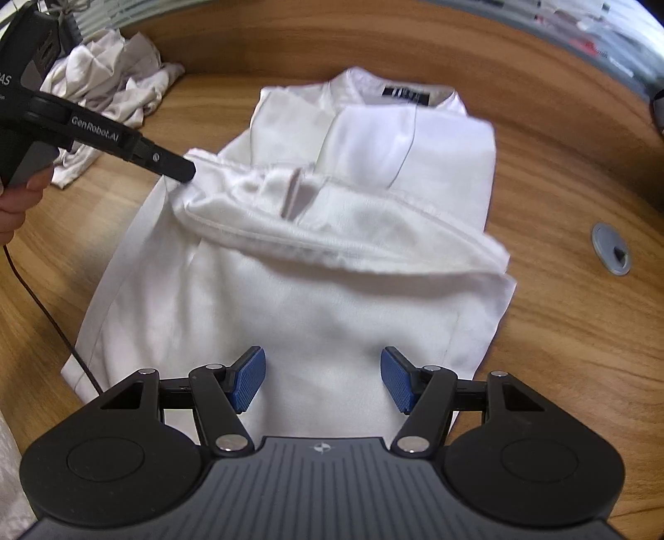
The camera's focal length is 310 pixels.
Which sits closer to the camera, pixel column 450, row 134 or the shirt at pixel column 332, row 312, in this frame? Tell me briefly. Pretty sure it's the shirt at pixel column 332, row 312.
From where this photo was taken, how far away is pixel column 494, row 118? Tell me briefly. 29.1 centimeters.
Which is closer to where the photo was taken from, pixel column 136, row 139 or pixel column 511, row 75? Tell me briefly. Pixel column 136, row 139 is nearer the lens.
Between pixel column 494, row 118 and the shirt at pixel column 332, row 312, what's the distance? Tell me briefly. Roughly 31.0 centimeters in a straight line.
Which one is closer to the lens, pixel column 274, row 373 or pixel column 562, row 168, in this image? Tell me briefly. Pixel column 274, row 373, by the look of it.
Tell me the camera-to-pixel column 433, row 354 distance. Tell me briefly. The depth is 16.6 centimeters.
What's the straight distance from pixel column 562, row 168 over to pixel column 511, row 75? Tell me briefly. I'd say 11.6 centimeters.
